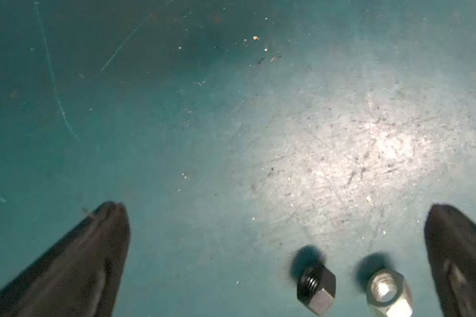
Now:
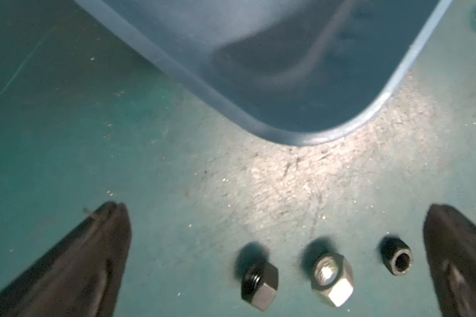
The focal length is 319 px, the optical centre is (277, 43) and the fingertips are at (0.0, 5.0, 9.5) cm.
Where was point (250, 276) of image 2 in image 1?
[306, 278]
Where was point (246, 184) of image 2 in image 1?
[310, 187]
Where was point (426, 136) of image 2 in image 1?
out of view
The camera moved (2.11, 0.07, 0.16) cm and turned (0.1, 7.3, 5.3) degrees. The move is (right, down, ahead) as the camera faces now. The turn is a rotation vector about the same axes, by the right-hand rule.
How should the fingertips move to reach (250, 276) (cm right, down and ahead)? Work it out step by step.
Match in image 1: (306, 278)
Lens distortion: small
Corrected for the turn = (306, 278) rotated by (-0.1, -7.3, -5.3) degrees = (287, 275)
Disparity in x = 287 - 250 = 37 px
Pixels from centre = 287 - 277 = 10 px
Depth = (focal length * move right - pixels from centre * move ahead) / disparity = (319 * 2.11 - 10 * 0.16) / 37 = (673.09 - 1.6) / 37 = 671.49 / 37 = 18.1 cm
Right of the camera ≈ -1.5 cm
Down from the camera ≈ 12.4 cm
From the fingertips = (right, down, depth) - fingertips = (-1.5, 12.4, 18.1) - (0.0, 5.0, 9.5) = (-1.5, 7.4, 8.6) cm
If I closed now, would that point be between the fingertips? no
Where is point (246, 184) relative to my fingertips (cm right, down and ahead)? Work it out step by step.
Match in image 1: (310, 187)
Lens distortion: small
Corrected for the turn = (310, 187) rotated by (-0.1, -7.3, -5.3) degrees = (282, 185)
Disparity in x = 282 - 246 = 36 px
Pixels from centre = 282 - 277 = 5 px
Depth = (focal length * move right - pixels from centre * move ahead) / disparity = (319 * 2.11 - 5 * 0.16) / 36 = (673.09 - 0.8) / 36 = 672.29 / 36 = 18.7 cm
Right of the camera ≈ -1.8 cm
Down from the camera ≈ 7.8 cm
From the fingertips = (right, down, depth) - fingertips = (-1.8, 7.8, 18.7) - (0.0, 5.0, 9.5) = (-1.8, 2.8, 9.2) cm
If I closed now, would that point be between the fingertips? no
